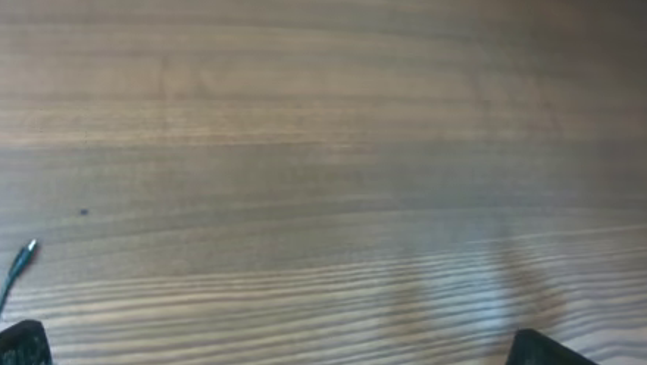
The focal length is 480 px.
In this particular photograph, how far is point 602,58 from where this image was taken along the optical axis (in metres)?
0.72

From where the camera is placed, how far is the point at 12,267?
32.3cm

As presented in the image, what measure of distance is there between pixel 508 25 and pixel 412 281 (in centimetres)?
43.2

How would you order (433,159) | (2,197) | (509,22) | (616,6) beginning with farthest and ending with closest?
(616,6) → (509,22) → (433,159) → (2,197)

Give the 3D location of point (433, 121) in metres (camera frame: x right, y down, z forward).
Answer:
(0.121, -0.068, 0.541)

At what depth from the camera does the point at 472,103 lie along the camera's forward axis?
1.894 ft

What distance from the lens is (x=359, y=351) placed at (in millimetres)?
386

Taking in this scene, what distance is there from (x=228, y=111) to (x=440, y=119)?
0.786ft

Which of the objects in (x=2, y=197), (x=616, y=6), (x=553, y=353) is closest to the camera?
(x=553, y=353)

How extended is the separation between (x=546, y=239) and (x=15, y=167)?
19.87 inches

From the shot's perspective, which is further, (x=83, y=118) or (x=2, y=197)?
(x=83, y=118)

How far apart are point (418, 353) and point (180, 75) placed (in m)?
0.33

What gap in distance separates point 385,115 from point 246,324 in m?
0.27

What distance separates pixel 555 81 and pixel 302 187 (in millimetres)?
413

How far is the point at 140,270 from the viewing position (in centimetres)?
35.5

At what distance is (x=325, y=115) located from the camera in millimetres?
491

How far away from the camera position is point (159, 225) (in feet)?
1.23

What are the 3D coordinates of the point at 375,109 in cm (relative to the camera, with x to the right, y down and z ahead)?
(5.5, -7.8, 51.9)

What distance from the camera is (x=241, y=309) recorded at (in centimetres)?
36.8

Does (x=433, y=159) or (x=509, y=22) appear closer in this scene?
(x=433, y=159)

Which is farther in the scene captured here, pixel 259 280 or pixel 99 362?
pixel 259 280

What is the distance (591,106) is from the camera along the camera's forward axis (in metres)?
0.66

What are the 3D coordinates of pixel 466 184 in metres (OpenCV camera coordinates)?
(0.149, 0.002, 0.512)
